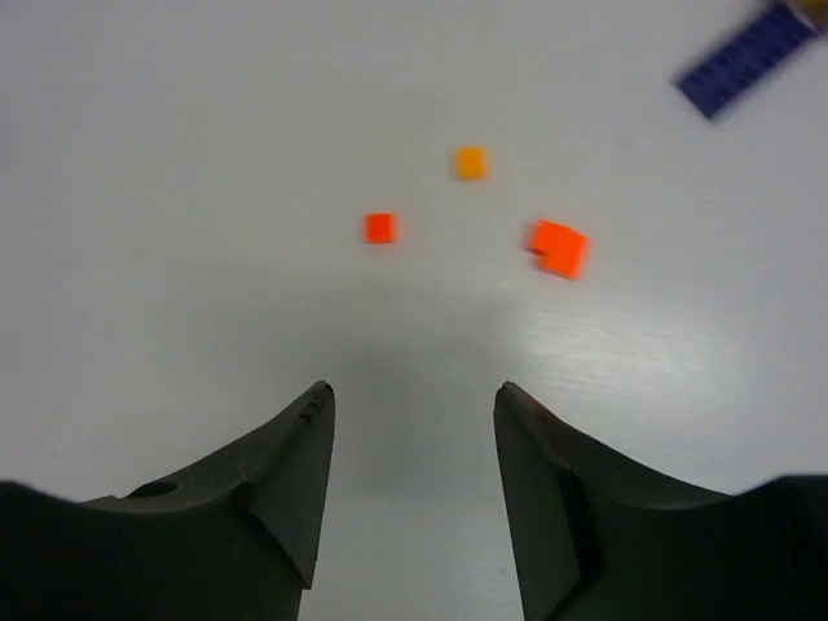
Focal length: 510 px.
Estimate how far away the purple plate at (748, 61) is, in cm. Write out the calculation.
Actual size ~ 2.7 cm
Edges: (729, 38), (761, 77)
Apparent size = sqrt((761 - 729)**2 + (77 - 38)**2) = 50 px
Distance from the camera = focal length * actual size / apparent size = 510 * 2.7 / 50 = 27.5 cm
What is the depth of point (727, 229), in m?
0.271
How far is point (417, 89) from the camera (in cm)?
29.5
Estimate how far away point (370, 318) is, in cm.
29.2
